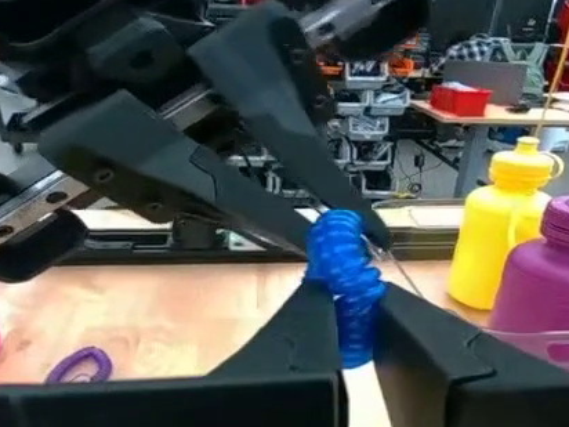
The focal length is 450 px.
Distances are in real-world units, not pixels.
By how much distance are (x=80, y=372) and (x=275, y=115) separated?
1.043ft

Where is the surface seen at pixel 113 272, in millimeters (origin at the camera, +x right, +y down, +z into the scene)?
(-190, 66, 526)

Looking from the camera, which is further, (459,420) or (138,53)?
(138,53)

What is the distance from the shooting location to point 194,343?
0.414 m

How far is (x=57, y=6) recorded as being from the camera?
12.0cm

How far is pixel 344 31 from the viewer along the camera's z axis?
15.9 cm

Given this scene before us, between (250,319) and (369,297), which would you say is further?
(250,319)

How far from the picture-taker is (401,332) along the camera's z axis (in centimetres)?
8.4

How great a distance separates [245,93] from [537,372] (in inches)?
4.25

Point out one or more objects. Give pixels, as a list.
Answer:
- blue ring (344, 271)

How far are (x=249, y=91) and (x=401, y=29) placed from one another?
6.0 centimetres

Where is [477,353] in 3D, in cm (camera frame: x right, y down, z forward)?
(2.8, 2.1, 6.8)

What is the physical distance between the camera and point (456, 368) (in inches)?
2.53

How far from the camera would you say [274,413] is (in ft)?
0.123

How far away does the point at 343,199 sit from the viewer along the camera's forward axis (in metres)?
0.150

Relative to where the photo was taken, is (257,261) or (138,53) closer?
(138,53)

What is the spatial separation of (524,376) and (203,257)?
1.667 ft

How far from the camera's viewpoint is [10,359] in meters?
0.384
